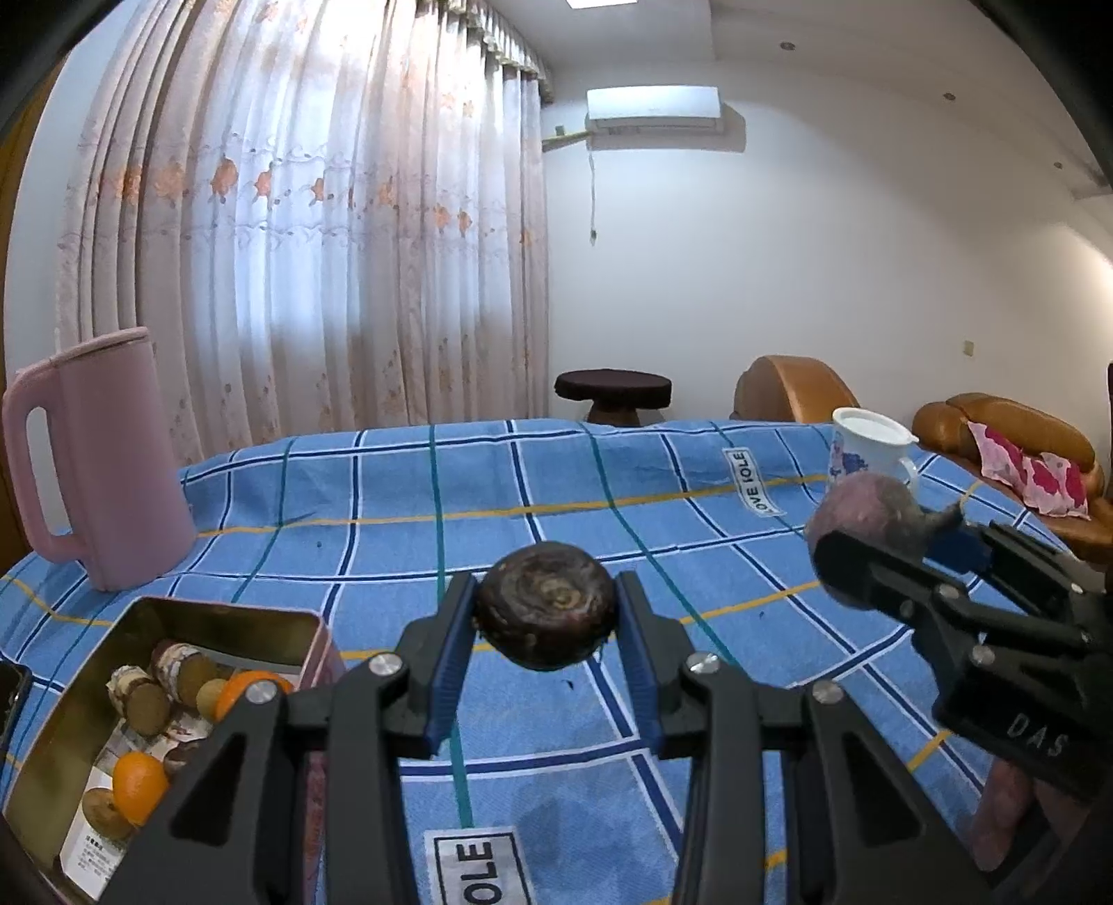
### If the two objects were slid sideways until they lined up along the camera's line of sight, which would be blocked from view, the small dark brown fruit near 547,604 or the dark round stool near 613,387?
the dark round stool

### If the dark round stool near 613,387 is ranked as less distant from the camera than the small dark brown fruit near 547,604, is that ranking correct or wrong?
wrong

